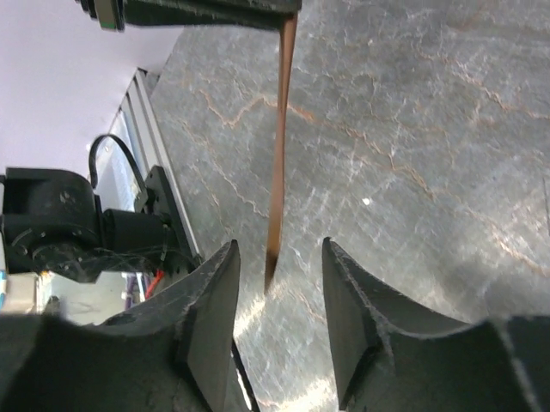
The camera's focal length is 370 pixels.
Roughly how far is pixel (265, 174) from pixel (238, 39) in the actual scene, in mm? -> 157 millimetres.
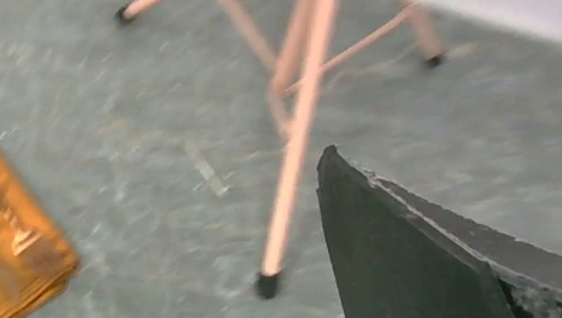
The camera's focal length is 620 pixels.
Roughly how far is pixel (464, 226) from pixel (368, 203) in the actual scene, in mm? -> 20 millimetres.
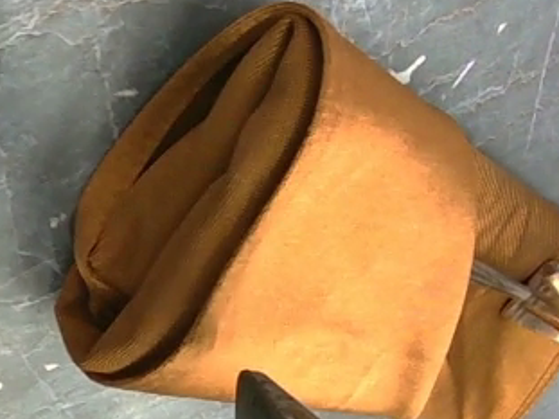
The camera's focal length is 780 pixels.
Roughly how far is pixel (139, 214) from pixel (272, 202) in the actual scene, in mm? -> 27 millimetres.
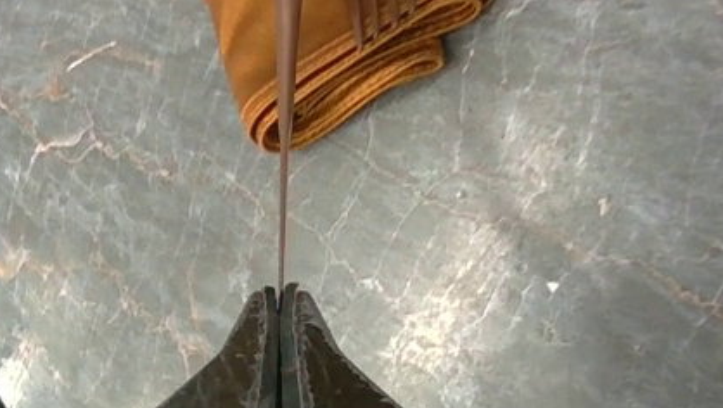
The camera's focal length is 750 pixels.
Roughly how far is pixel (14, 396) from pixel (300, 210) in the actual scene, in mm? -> 179 millimetres.
